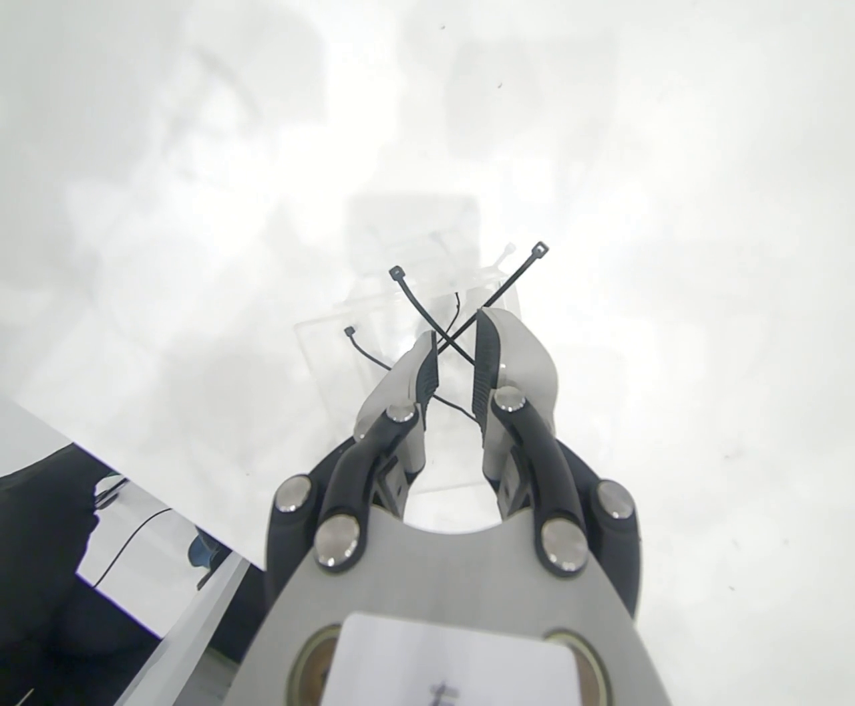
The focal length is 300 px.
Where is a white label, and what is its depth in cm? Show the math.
Position in the image: (387, 660)
Edge pixels: (333, 659), (574, 659)
Span in the image = 574 - 333 = 241 px
Real span ≈ 3.6 cm
Depth = focal length * real span / span in the image = 300 * 3.6 / 241 = 4.5 cm
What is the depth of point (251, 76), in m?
0.137
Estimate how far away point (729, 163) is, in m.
0.136
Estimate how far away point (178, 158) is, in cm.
14.8
